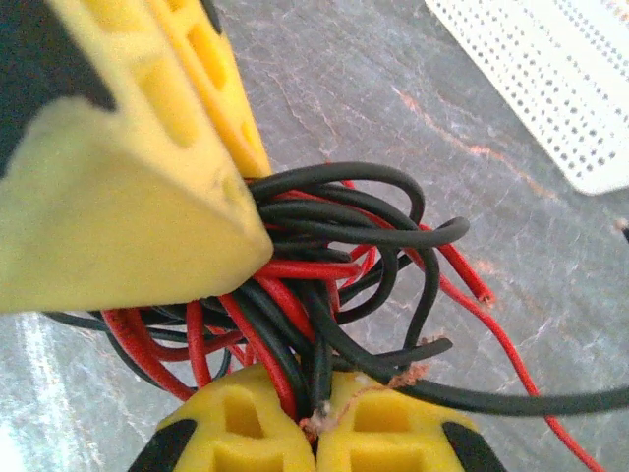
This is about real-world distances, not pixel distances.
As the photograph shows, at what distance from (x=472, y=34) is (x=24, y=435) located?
0.460 m

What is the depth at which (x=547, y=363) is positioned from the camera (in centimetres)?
27.8

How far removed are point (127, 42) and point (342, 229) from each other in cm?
4.2

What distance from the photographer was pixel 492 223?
31.8 cm

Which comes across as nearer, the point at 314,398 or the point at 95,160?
the point at 95,160

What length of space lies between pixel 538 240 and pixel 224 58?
32.1 centimetres

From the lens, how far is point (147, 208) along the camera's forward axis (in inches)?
1.65

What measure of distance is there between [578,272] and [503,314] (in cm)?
8.1

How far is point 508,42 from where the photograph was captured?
0.320m

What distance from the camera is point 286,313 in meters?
0.073

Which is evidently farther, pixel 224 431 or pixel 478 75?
pixel 478 75

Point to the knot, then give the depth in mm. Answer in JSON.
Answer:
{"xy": [334, 256], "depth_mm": 79}

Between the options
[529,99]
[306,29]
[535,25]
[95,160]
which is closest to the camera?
[95,160]

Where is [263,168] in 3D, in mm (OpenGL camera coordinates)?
(-10, 12, -71)

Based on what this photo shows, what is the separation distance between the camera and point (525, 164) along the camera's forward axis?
1.140 feet

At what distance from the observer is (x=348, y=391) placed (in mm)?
73

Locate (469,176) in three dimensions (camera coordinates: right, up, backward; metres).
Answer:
(0.131, 0.049, -0.334)

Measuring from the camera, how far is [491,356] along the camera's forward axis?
10.79 inches
